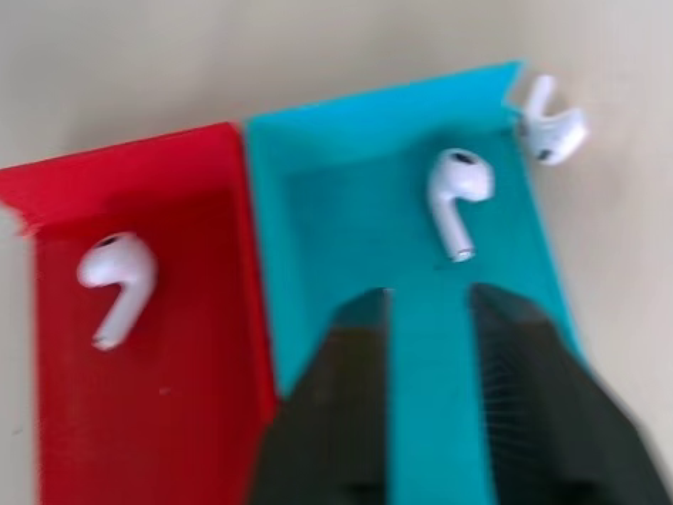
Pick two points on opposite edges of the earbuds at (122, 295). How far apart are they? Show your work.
Real size: about 2.8 cm
Edge pixels: (109, 237), (130, 329)
Size in the image = sqrt((130 - 109)^2 + (329 - 237)^2) = 94 px
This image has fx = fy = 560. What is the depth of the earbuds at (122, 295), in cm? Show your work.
Depth = focal length * real size / size in the image = 560 * 2.8 / 94 = 16.7 cm
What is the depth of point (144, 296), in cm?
16.6
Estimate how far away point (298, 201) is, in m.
0.174
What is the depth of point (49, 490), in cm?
16.0
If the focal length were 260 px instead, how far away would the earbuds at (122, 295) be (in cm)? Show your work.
Depth = focal length * real size / size in the image = 260 * 2.8 / 94 = 7.7 cm
